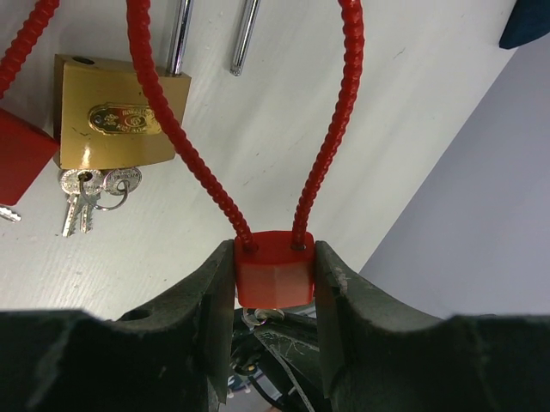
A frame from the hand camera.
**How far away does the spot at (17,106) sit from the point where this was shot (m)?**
0.127 m

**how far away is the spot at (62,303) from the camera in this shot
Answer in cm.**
19.8 cm

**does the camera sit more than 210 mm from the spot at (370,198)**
yes

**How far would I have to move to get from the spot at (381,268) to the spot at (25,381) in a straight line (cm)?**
72.5 cm

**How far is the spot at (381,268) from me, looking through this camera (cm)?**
70.5 cm

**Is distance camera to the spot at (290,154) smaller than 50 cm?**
yes

